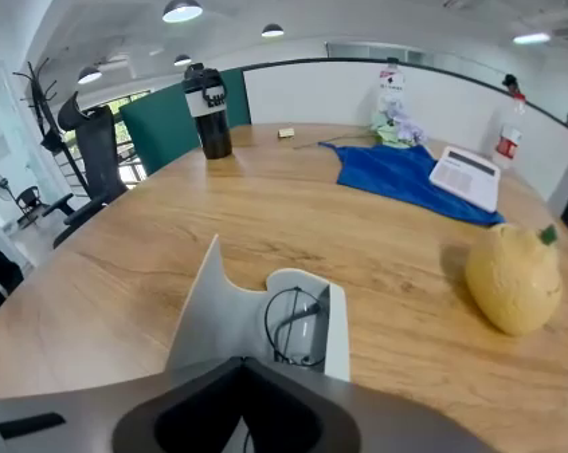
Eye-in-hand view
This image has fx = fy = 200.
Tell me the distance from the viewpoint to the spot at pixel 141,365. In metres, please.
roughly 0.106 m

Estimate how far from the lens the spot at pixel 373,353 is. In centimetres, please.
roughly 12.3 cm

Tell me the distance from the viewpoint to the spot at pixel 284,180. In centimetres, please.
roughly 33.7 cm

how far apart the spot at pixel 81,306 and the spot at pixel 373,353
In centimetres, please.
roughly 28.7 cm

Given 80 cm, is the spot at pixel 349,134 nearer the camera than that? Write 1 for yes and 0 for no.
1

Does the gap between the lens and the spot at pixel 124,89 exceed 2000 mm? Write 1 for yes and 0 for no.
1

